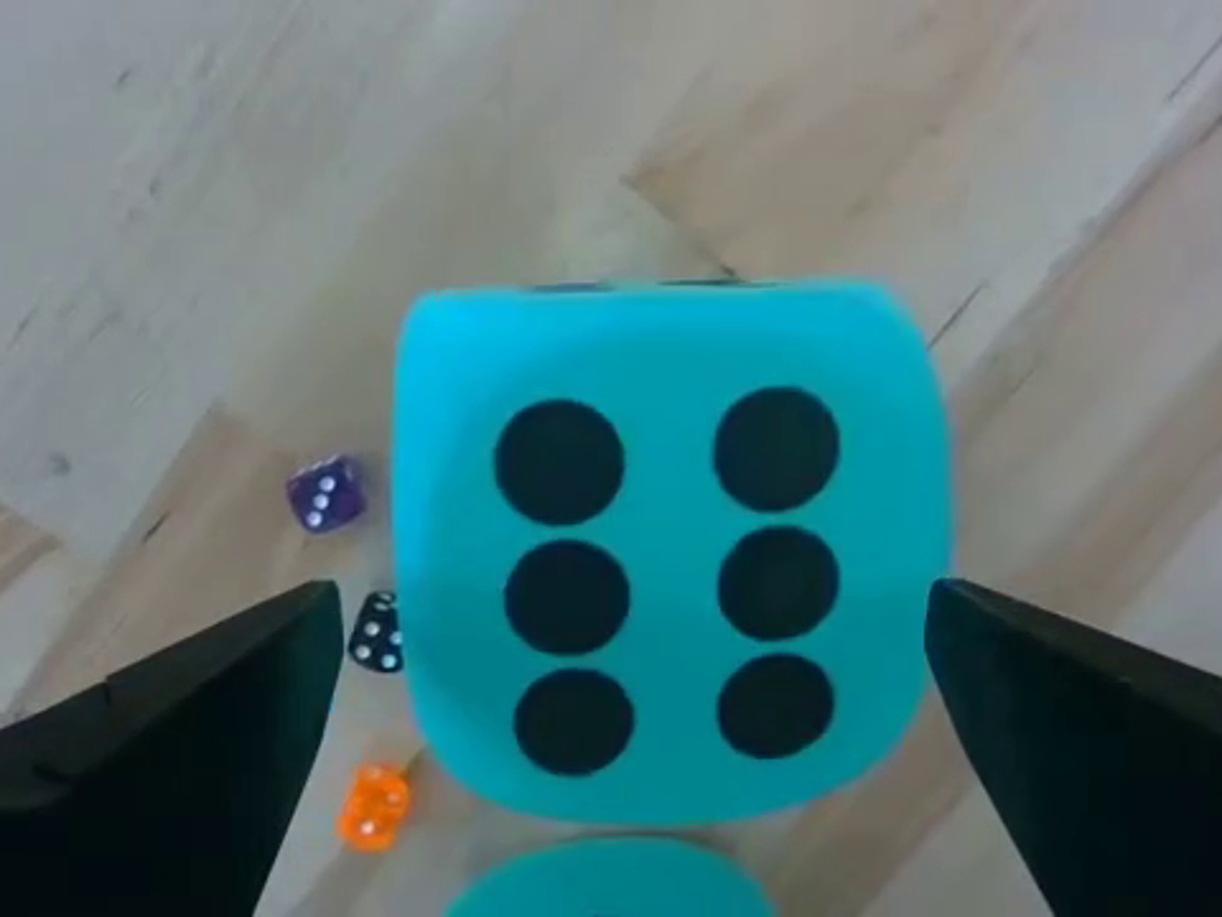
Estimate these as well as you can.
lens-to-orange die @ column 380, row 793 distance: 8 inches
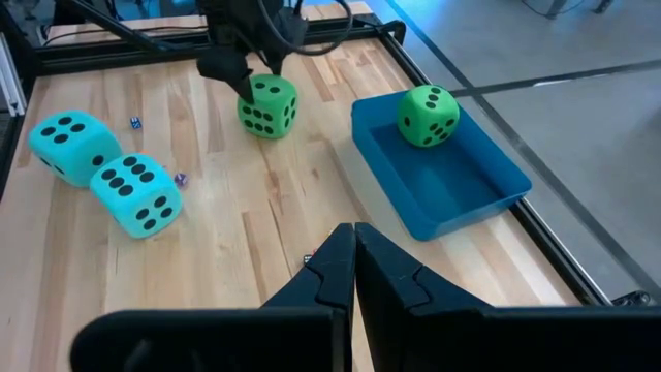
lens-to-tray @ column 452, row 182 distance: 22 inches
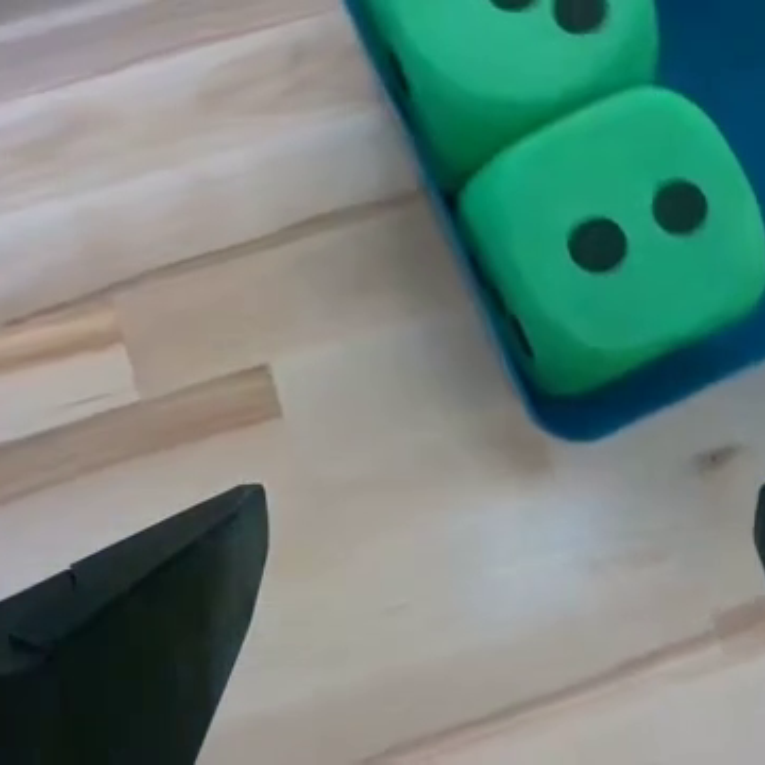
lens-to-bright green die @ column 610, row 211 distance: 8 inches
